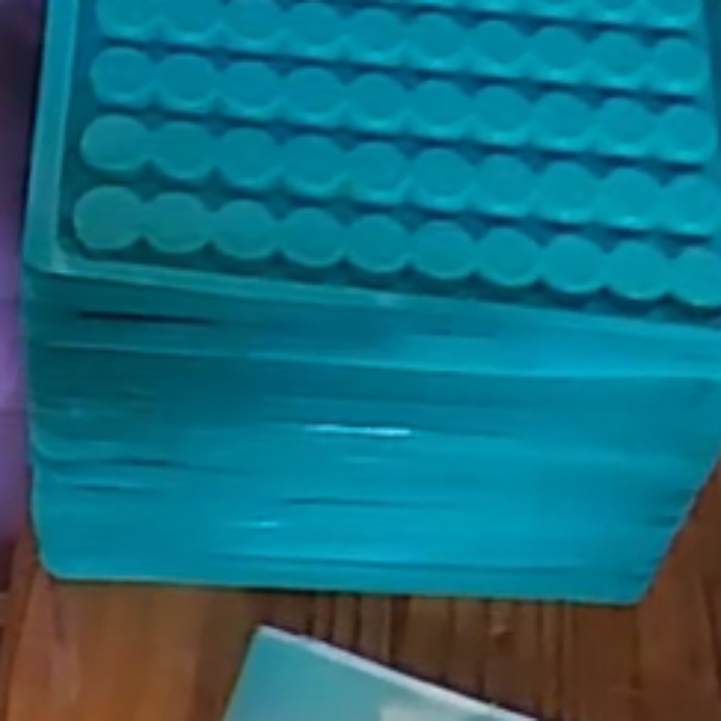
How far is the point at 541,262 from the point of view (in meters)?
0.301

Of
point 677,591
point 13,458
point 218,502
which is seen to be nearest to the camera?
point 218,502

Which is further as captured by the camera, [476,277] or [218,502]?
[218,502]

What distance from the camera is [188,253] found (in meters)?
0.291

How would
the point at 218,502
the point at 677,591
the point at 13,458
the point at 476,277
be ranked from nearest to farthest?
the point at 476,277
the point at 218,502
the point at 677,591
the point at 13,458

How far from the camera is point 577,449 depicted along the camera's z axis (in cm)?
32.8

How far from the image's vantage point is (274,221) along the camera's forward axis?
0.973 feet

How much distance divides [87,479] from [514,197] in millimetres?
100

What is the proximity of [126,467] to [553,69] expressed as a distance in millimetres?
110

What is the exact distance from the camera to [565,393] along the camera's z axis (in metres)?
0.311

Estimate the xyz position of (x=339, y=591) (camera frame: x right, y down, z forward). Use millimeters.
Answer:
(-5, 50, 375)

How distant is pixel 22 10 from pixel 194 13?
48mm

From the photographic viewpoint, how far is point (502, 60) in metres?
0.321

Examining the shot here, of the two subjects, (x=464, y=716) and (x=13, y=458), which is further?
(x=13, y=458)

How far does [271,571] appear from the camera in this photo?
0.368 metres

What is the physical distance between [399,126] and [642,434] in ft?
0.236

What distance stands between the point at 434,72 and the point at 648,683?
14.3 cm

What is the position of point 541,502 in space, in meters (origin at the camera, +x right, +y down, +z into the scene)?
(0.035, 0.028, 0.345)

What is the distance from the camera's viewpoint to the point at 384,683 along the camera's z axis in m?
0.362

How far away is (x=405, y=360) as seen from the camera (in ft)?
0.992

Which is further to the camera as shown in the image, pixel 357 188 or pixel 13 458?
pixel 13 458

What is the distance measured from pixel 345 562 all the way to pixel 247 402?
0.065 meters

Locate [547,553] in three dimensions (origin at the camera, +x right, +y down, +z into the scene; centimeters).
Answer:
(3.8, 4.0, 36.1)
